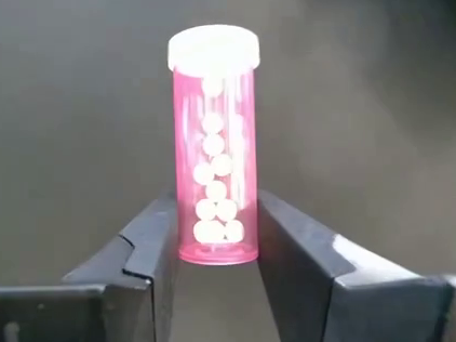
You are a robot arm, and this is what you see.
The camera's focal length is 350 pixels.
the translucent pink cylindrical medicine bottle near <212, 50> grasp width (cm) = 2.3
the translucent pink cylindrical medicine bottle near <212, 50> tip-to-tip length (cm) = 6.6
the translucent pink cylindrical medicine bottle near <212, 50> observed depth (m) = 0.099
